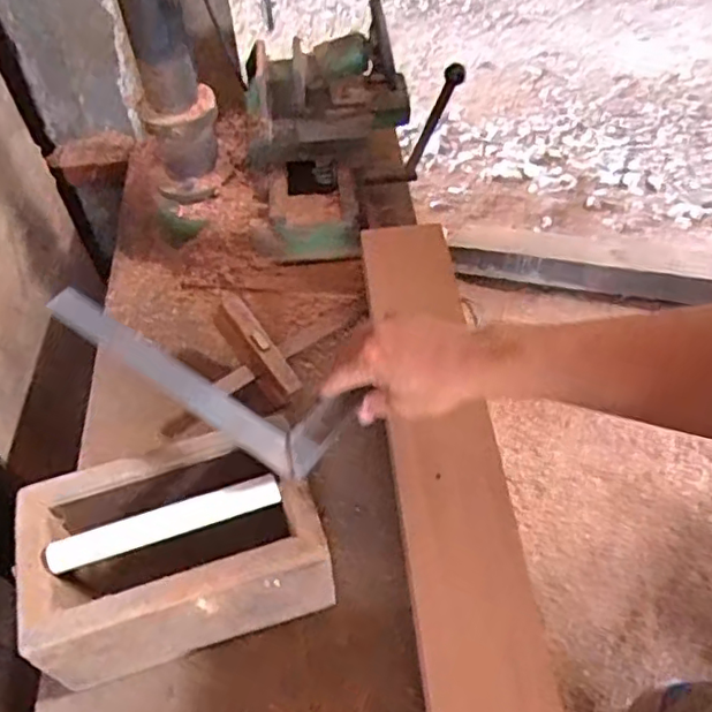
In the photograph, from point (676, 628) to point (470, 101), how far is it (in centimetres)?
195.3

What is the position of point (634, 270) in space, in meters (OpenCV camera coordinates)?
(0.715, -0.220, 1.791)

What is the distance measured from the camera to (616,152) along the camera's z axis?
2.395 metres

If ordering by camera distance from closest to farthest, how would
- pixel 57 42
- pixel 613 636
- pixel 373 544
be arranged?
pixel 373 544 → pixel 57 42 → pixel 613 636

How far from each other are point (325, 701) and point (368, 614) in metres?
0.087

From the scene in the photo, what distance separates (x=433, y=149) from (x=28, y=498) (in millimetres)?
2095

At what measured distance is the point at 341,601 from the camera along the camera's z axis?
678 mm

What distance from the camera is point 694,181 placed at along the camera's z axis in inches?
90.84

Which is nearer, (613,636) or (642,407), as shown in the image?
(642,407)

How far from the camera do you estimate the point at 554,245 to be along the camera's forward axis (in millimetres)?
1900

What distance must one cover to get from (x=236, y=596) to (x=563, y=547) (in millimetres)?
1074

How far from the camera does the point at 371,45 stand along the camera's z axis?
94.1 cm

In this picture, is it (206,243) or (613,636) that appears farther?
(613,636)

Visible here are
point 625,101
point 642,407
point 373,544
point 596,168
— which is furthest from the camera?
point 625,101

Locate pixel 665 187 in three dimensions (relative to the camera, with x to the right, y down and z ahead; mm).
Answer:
(1008, -550, 2273)

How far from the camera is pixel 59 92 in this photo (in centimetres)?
108.0

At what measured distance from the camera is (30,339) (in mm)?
997

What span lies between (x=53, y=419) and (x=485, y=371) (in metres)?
0.791

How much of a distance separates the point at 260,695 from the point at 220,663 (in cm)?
4.8

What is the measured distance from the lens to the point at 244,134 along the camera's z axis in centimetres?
97.2

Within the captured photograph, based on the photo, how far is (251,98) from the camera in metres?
0.953

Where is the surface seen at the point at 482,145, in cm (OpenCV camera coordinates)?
(43.9, -73.2, 242.9)

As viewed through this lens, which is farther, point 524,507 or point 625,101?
point 625,101
